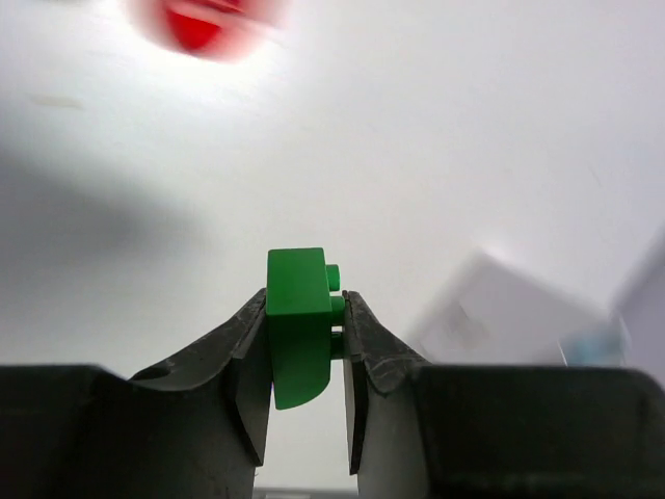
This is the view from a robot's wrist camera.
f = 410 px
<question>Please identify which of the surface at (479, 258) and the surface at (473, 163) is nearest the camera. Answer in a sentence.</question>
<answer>Measured from the camera, the closer of the surface at (479, 258) and the surface at (473, 163) is the surface at (473, 163).</answer>
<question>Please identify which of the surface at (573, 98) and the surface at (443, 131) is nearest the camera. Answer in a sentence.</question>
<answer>Measured from the camera, the closer of the surface at (573, 98) and the surface at (443, 131) is the surface at (443, 131).</answer>
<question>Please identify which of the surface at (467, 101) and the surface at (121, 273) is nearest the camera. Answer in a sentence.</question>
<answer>Measured from the camera, the closer of the surface at (467, 101) and the surface at (121, 273) is the surface at (121, 273).</answer>
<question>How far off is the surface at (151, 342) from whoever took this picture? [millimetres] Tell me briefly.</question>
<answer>The depth of the surface at (151, 342) is 255 mm.</answer>
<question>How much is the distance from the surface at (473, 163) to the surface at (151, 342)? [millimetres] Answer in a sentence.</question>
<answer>The surface at (151, 342) lies at a distance from the surface at (473, 163) of about 285 mm.</answer>
